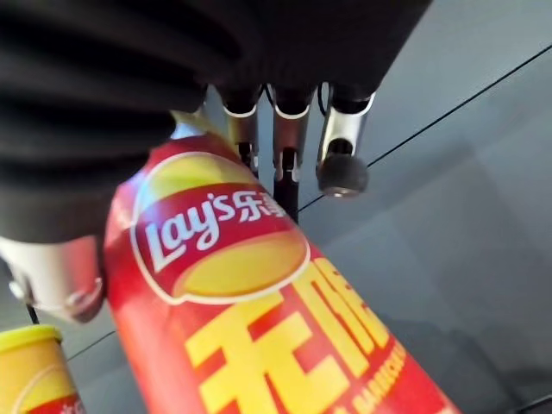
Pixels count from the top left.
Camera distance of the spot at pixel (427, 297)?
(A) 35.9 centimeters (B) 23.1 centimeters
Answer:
(B)
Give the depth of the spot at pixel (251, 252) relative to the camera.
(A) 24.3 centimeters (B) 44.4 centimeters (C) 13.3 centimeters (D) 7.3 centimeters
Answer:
(D)
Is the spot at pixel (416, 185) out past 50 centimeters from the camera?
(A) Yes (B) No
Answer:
(B)
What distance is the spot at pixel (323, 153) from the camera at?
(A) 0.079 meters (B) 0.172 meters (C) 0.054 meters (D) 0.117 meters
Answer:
(D)
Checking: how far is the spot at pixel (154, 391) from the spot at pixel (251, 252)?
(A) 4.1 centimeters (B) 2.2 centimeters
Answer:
(A)
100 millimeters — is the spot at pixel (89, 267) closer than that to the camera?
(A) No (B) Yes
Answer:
(B)
